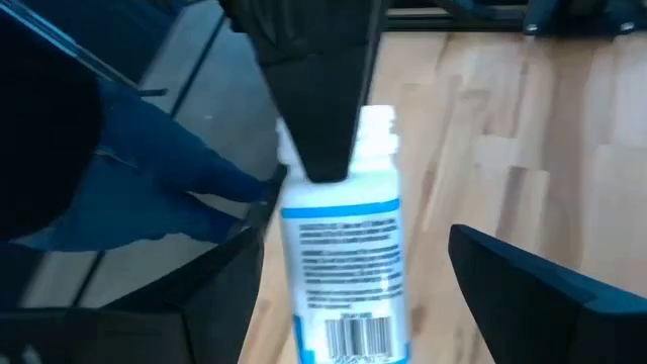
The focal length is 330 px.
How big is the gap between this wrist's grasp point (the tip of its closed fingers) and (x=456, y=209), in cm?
35.4

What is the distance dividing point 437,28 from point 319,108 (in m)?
0.540

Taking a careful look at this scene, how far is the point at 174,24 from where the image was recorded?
244.6 cm

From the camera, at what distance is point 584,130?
16.04 inches

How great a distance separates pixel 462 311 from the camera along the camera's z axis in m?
0.382

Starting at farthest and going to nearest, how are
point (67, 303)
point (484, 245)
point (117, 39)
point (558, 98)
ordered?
1. point (117, 39)
2. point (67, 303)
3. point (558, 98)
4. point (484, 245)

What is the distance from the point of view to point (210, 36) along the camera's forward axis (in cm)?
222.3

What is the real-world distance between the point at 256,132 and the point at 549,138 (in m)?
1.500

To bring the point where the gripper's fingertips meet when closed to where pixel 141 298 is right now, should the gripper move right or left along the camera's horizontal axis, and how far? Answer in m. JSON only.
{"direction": "left", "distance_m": 0.046}

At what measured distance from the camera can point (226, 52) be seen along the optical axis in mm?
2092

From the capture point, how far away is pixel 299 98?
86 millimetres

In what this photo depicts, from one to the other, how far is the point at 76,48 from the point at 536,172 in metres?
2.511

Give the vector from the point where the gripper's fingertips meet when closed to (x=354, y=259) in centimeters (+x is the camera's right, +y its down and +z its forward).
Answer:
(-0.4, 0.3, -1.7)

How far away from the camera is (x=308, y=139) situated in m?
0.090

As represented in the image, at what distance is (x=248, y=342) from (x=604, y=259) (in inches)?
17.65

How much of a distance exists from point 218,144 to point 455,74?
1549 millimetres

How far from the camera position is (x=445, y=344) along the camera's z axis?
1.233 feet

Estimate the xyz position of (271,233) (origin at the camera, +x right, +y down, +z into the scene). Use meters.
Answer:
(-0.090, 0.077, 0.508)

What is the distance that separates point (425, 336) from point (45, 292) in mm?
2313

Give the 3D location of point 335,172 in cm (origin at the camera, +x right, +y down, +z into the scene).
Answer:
(0.2, -0.3, 9.3)

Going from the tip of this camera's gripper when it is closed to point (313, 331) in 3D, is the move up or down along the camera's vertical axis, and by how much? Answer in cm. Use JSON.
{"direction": "down", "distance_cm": 2.5}

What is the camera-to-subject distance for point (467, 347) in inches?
14.47

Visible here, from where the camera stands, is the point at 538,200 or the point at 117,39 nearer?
the point at 538,200

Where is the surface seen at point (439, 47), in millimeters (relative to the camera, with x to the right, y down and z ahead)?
(177, -220, 528)

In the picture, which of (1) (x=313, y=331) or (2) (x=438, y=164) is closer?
(1) (x=313, y=331)

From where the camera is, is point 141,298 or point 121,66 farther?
point 121,66

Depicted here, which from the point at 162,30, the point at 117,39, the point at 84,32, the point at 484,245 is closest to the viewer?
the point at 484,245
